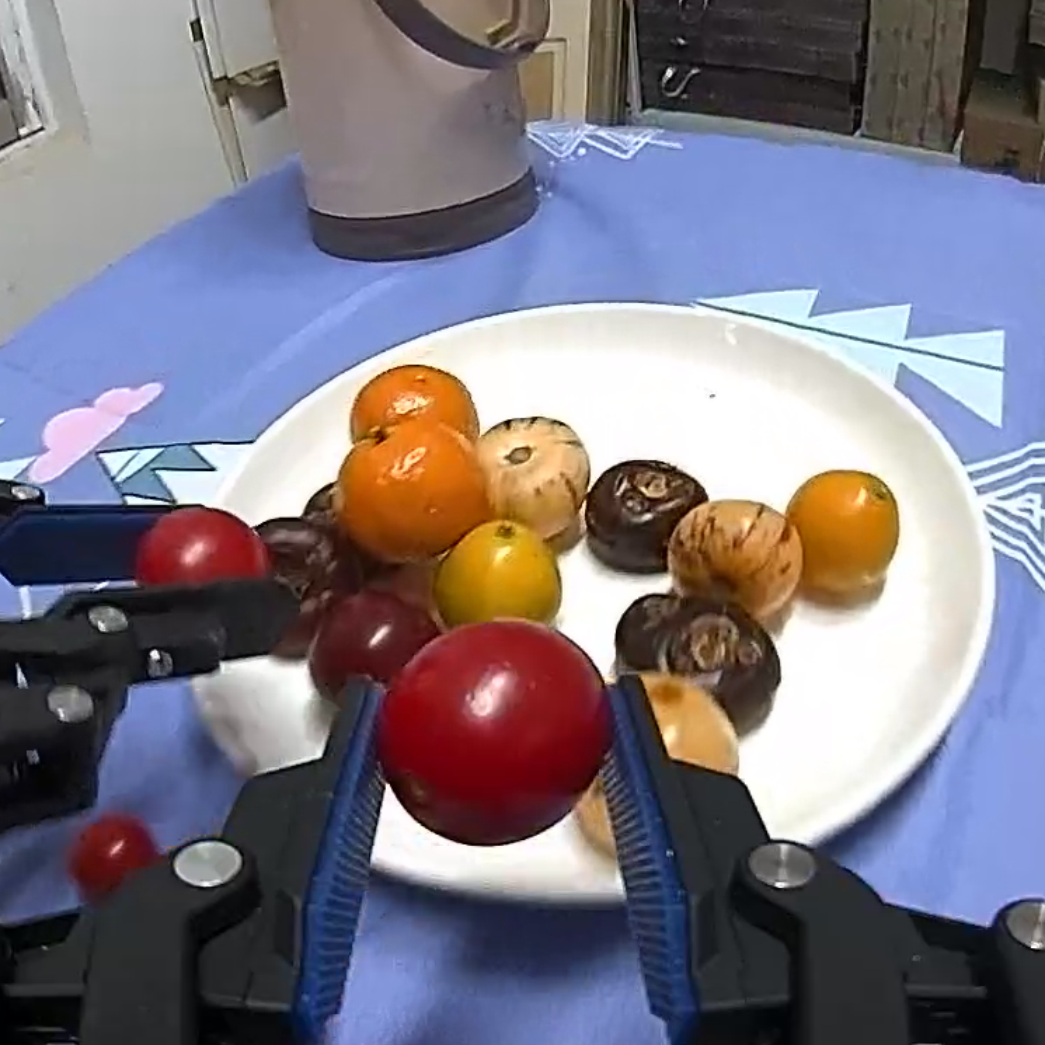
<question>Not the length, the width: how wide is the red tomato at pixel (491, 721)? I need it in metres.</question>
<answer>roughly 0.031 m</answer>
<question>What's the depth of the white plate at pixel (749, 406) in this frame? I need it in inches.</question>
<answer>roughly 13.2 in</answer>
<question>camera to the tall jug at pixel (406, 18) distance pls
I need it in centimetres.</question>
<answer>roughly 41.7 cm</answer>
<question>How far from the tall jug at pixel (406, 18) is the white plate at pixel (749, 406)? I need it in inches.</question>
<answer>roughly 11.0 in</answer>
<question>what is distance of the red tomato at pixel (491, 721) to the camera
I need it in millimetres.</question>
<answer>roughly 103 mm</answer>
